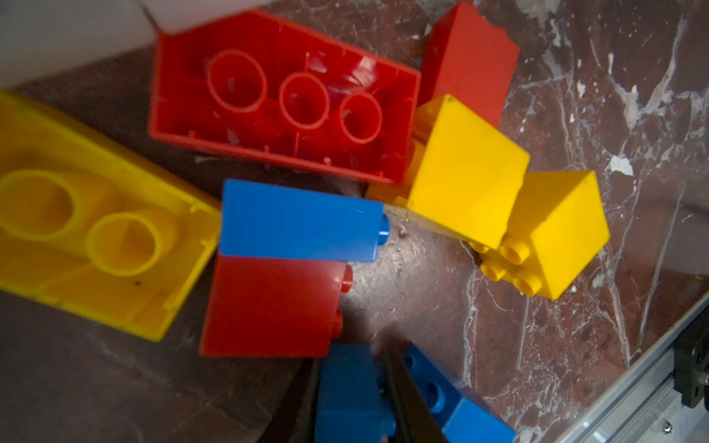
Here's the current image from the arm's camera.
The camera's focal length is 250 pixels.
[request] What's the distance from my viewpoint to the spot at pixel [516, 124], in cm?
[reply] About 12.1 centimeters
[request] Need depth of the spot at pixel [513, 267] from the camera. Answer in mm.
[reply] About 105 millimeters
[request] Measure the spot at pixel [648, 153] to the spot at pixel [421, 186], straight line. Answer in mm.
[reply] About 202 millimeters
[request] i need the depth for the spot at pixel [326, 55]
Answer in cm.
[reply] About 6.7 centimeters
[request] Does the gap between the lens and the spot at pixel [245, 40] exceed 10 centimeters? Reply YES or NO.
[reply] NO
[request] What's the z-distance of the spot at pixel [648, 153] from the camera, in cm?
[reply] About 16.4 centimeters
